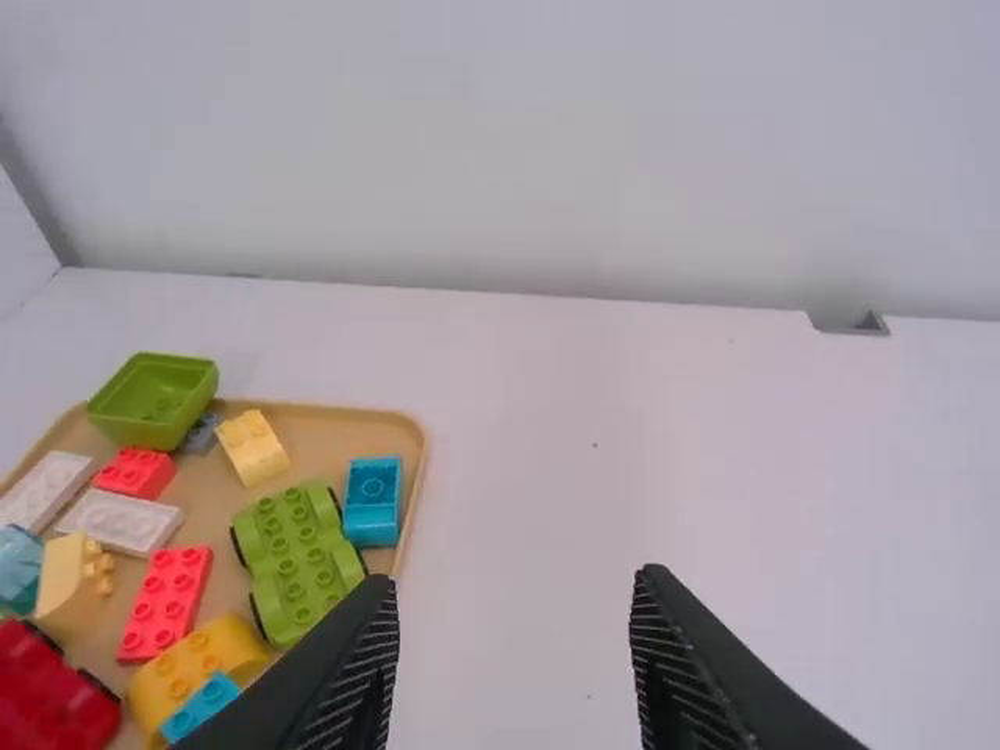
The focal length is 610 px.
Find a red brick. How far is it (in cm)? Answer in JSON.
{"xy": [164, 603], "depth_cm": 33.1}
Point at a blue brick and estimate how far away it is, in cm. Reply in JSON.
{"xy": [372, 500], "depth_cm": 36.9}
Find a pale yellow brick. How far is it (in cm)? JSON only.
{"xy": [252, 446], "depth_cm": 40.2}
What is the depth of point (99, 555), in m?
0.34
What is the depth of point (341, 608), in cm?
7.8
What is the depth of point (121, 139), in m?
0.53
